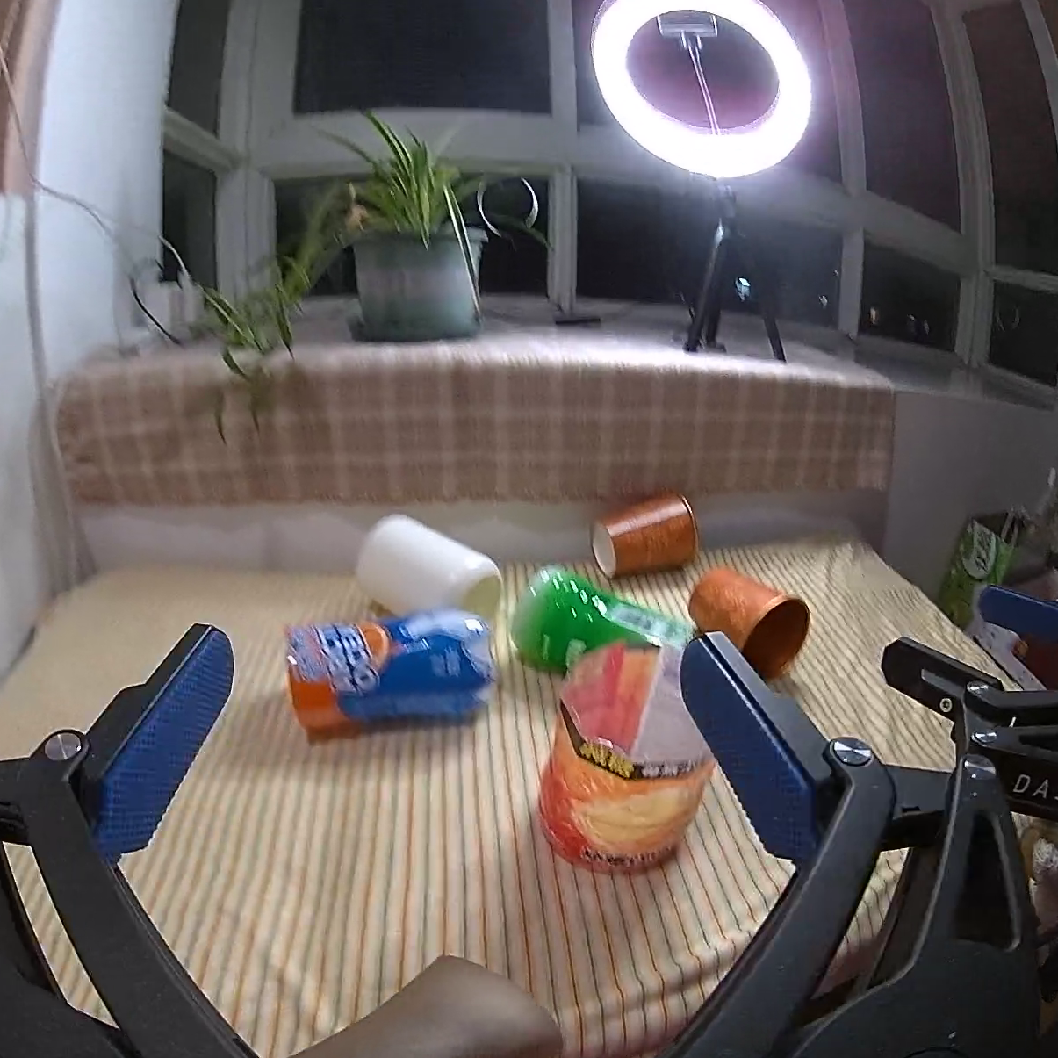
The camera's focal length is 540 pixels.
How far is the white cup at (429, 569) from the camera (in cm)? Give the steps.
Real span ≈ 11.1 cm
Edges: (358, 559), (502, 580)
Apparent span = √((502 - 358)² + (580 - 559)²) = 146 px
Distance from the camera = focal length · real span / apparent span = 540 · 11.1 / 146 = 41.1 cm
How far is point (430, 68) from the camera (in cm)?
95.6
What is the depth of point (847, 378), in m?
0.475
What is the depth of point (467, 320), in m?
0.559
